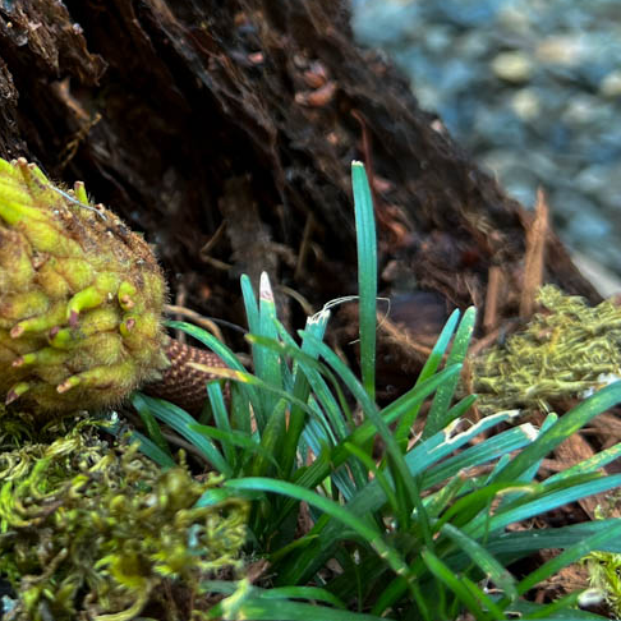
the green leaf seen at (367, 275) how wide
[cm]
Around 0.4 centimetres across.
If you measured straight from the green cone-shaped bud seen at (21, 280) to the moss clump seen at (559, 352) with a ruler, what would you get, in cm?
approx 17.9 centimetres
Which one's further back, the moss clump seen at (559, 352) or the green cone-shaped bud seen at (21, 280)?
I think the moss clump.
